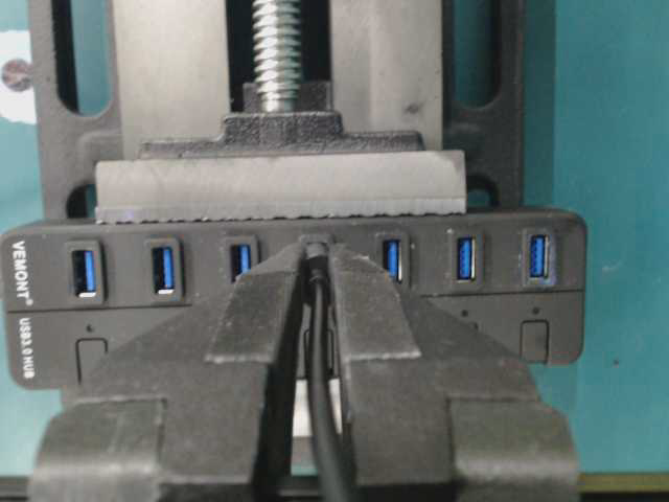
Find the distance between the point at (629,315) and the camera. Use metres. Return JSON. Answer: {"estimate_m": 0.252}
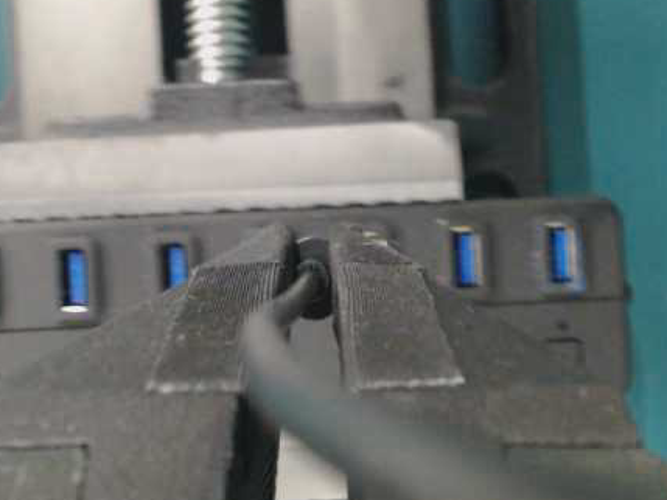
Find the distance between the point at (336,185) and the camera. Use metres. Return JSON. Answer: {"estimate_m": 0.219}
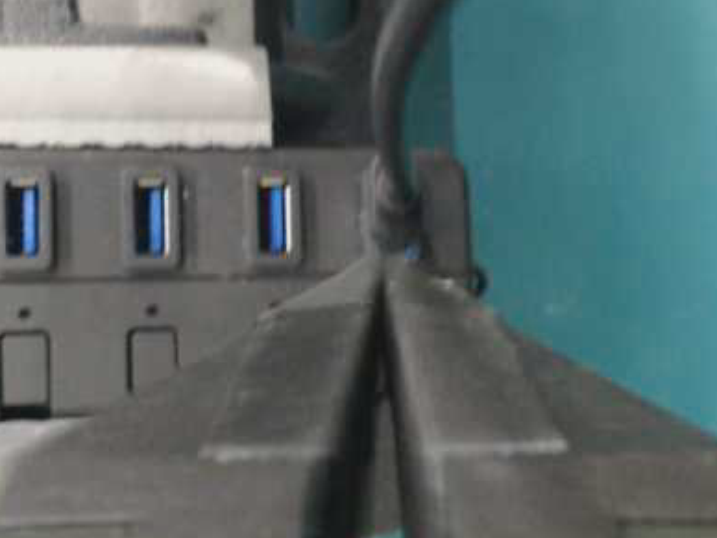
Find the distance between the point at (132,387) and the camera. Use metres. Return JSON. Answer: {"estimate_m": 0.202}
